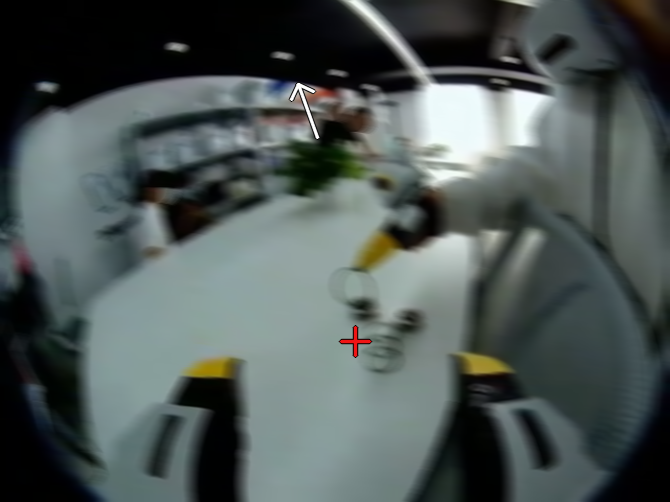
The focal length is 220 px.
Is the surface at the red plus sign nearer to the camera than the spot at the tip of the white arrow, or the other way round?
The surface at the red plus sign
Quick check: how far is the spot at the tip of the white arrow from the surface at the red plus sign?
4261 mm
